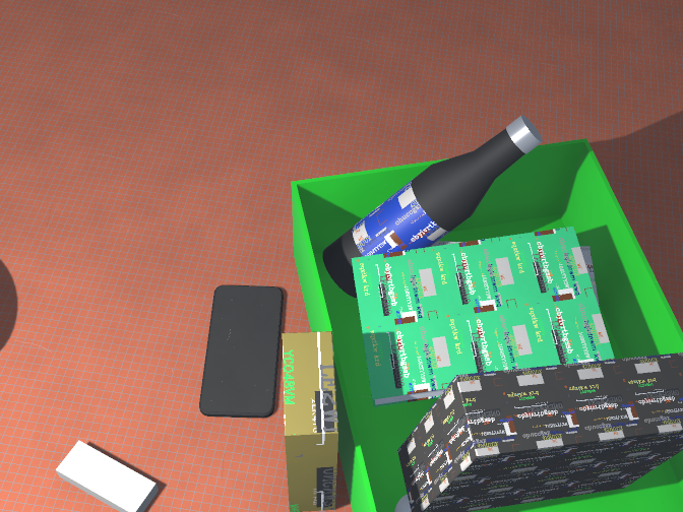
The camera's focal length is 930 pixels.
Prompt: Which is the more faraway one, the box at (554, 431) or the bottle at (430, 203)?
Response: The bottle.

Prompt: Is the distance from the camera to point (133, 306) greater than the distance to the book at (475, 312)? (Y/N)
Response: Y.

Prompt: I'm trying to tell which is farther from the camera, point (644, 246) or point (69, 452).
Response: Point (644, 246).

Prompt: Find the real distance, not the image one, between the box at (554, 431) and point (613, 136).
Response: 21.0 in.

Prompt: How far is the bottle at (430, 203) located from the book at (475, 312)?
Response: 4.1 in.

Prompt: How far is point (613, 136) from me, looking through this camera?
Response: 42.8 in.

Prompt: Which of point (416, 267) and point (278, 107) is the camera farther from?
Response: Point (278, 107).

